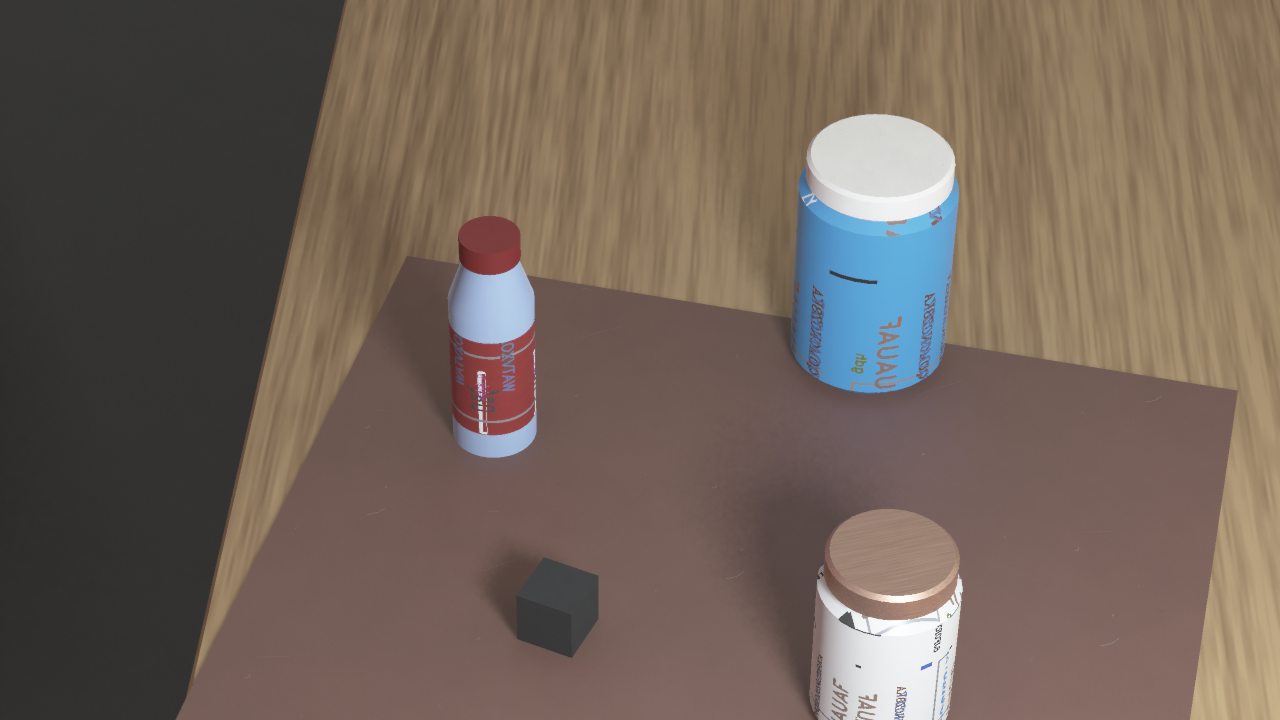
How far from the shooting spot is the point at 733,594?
4.721ft

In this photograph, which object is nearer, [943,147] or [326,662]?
[326,662]

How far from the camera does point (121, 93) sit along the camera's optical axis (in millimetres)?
2802

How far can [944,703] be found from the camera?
1.36 meters

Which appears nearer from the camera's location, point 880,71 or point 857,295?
point 857,295

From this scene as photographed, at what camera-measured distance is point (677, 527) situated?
4.838ft

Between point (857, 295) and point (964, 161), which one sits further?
point (964, 161)

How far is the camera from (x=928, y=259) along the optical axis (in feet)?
4.92

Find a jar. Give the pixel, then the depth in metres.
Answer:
(873, 253), 1.486 metres

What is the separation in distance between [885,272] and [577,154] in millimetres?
279

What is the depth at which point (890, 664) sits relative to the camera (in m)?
1.32

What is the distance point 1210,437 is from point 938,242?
17.5 centimetres

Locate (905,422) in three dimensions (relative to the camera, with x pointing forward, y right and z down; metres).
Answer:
(1.536, 0.136, 0.032)

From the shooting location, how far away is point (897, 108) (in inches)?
68.90

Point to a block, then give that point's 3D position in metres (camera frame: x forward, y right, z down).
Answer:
[557,607], at (1.391, -0.038, 0.114)

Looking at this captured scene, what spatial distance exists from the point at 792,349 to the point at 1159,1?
0.42 metres

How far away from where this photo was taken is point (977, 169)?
1705mm

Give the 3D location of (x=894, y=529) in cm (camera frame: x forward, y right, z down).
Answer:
(133.2, 11.3, 7.5)

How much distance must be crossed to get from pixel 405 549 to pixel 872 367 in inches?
10.20
